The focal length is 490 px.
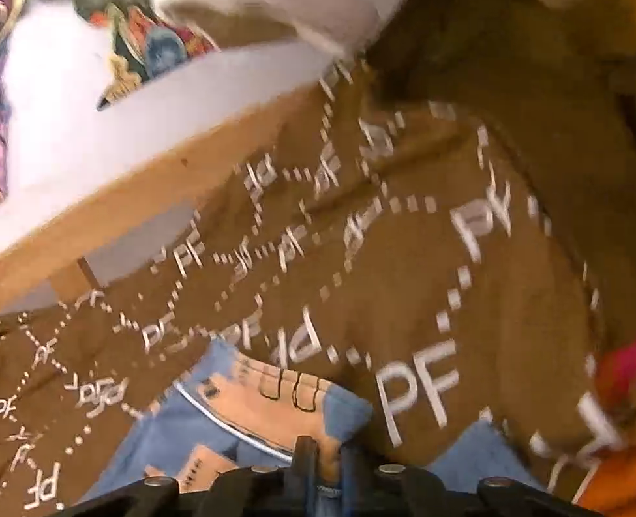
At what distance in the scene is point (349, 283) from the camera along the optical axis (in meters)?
0.206

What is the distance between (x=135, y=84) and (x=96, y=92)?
0.049 m

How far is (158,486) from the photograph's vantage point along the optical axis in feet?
0.267

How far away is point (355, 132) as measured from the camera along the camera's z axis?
27.7 cm

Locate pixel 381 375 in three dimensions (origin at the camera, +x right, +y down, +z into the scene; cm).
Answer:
(2.2, 4.0, 16.5)

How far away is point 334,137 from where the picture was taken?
30.8cm

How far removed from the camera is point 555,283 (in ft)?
0.426

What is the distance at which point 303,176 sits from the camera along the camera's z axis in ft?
1.109

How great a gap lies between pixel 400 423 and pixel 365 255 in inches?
3.12

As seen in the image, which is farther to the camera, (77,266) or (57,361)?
(77,266)

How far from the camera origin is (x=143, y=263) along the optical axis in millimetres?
491

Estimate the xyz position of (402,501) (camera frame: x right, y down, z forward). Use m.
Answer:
(0.016, 0.046, 0.083)

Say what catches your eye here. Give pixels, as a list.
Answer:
- blue pants [226, 424]

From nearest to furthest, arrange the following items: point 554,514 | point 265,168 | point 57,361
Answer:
point 554,514 < point 265,168 < point 57,361

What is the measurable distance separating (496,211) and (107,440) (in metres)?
0.233

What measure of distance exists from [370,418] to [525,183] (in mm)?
97

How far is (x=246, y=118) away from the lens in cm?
45.5

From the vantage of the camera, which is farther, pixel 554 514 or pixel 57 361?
pixel 57 361
